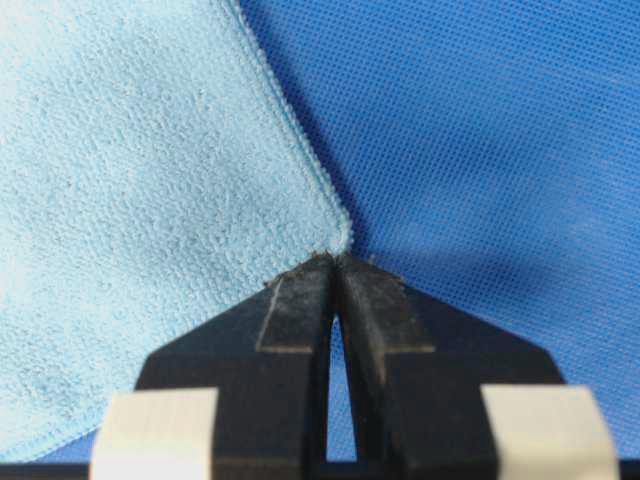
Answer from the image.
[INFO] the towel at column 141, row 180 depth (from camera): 0.157 m.
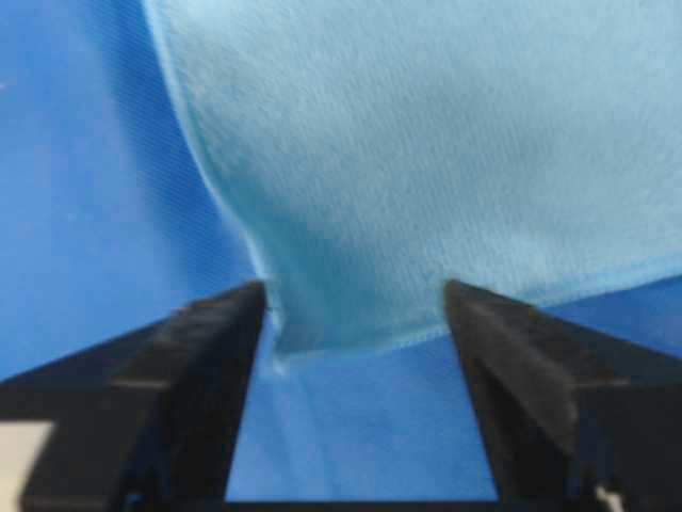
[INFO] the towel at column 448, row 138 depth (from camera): 0.198 m.
